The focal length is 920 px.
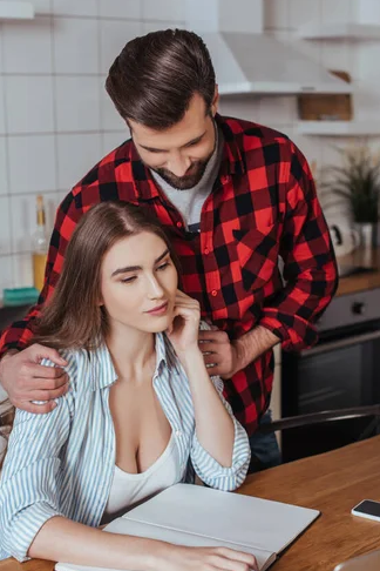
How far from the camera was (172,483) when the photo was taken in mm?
1684

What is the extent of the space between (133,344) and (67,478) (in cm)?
27

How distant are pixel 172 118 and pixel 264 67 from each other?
194cm

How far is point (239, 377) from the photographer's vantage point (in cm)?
201

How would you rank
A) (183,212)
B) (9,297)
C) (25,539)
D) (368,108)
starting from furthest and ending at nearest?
(368,108) → (9,297) → (183,212) → (25,539)

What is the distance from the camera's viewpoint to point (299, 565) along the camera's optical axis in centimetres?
135

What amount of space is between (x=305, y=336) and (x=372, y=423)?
0.80ft

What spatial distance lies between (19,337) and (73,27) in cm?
172

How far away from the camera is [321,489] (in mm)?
1634

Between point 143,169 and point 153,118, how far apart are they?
331mm

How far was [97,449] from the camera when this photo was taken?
5.32ft

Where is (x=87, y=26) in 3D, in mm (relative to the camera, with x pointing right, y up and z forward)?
(-361, 910, 3244)

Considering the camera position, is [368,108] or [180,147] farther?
[368,108]

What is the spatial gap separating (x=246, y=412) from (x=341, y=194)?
229 centimetres

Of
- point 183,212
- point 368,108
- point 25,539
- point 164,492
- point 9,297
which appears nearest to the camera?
point 25,539

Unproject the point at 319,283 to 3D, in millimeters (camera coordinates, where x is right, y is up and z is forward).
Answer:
(290, 4, 2060)

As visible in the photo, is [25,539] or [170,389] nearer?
[25,539]

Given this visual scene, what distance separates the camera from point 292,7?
154 inches

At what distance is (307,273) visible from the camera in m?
2.05

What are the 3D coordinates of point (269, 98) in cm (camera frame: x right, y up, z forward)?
(33, 78, 386)

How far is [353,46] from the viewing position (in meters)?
4.18

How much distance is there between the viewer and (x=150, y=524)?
4.79ft

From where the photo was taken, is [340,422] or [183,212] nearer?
[183,212]
